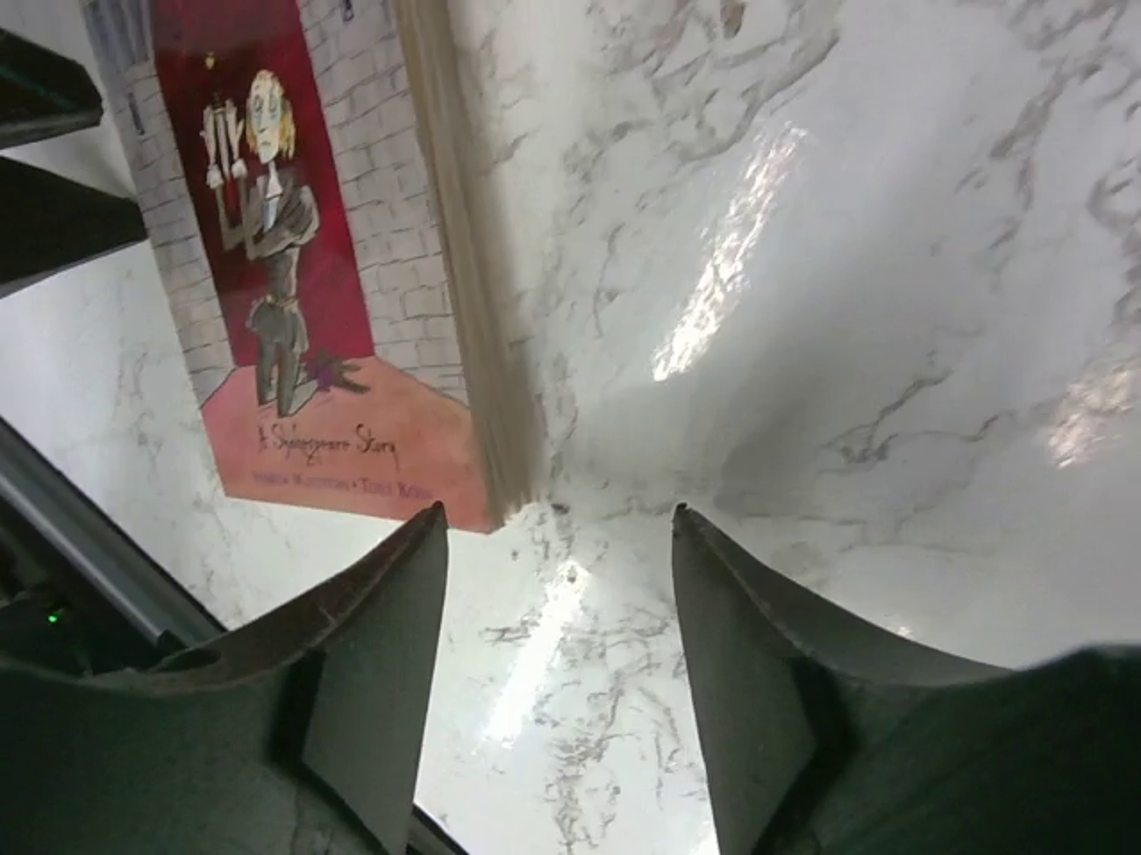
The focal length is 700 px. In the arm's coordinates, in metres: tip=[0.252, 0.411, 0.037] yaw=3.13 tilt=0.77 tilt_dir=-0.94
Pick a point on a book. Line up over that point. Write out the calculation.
Book: pixel (291, 129)
Spot straight below the gripper: (606, 493)
Offset right in the image ≈ -0.079 m
Offset up in the image ≈ 0.086 m
Image right, in the arm's axes = (cos(yaw), sin(yaw)) = (cos(3.13), sin(3.13)) = (-1.000, 0.012)
Image up, in the arm's axes = (-sin(yaw), cos(yaw)) = (-0.012, -1.000)
Move = offset right × image right + offset up × image up = -0.079 × (-1.000, 0.012) + 0.086 × (-0.012, -1.000) = (0.078, -0.087) m
Target = tip + move = (0.252, 0.411) + (0.078, -0.087) = (0.330, 0.324) m
Distance to move = √(0.078² + (-0.087)²) = 0.117 m
Lined up before the move (within 0.02 m)? 0.117 ≥ 0.02, so no
